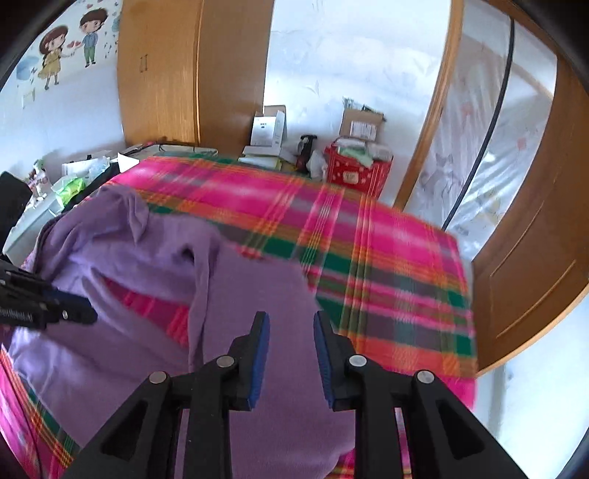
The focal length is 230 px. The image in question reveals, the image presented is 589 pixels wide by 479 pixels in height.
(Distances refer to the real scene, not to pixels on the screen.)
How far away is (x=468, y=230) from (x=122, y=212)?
6.216 ft

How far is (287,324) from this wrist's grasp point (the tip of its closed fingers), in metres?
0.079

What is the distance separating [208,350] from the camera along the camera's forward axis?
0.173 m

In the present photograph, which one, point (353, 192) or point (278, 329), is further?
point (353, 192)

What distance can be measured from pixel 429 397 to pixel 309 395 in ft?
0.416

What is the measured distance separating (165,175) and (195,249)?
29.4 centimetres

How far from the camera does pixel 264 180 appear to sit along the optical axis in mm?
408

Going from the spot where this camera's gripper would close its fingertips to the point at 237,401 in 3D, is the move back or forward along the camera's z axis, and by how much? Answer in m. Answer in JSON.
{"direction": "back", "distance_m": 0.065}

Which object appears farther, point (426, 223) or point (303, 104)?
point (303, 104)

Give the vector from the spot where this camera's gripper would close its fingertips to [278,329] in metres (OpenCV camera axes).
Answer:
(-0.013, 0.028, 0.071)

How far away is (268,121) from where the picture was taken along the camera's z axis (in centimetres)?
113.2

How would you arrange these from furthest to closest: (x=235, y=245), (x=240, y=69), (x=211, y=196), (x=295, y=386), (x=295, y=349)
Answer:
(x=240, y=69) > (x=211, y=196) > (x=235, y=245) > (x=295, y=349) > (x=295, y=386)

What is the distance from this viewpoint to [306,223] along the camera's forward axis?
33.8 centimetres

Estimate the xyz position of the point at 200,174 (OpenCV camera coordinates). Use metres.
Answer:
(-0.187, -0.172, 0.413)

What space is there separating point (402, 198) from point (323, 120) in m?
0.648

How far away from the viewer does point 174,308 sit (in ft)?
0.715

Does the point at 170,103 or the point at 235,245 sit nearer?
the point at 235,245

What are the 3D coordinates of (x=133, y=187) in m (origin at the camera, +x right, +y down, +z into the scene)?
(-0.330, -0.148, 0.368)

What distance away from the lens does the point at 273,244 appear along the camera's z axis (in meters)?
0.300

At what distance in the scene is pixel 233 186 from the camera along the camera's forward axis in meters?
0.387

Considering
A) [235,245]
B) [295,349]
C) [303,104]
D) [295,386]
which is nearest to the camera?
[295,386]

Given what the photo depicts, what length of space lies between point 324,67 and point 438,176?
0.991 m

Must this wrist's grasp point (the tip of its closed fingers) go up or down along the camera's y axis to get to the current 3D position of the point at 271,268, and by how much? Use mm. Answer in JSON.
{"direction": "up", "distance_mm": 26}

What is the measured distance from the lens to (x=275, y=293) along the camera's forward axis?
22.6cm

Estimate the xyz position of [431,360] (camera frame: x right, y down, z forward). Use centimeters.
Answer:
(15.9, 11.7, 20.4)

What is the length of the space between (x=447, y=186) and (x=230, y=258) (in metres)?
1.563

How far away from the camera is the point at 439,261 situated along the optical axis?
319 mm
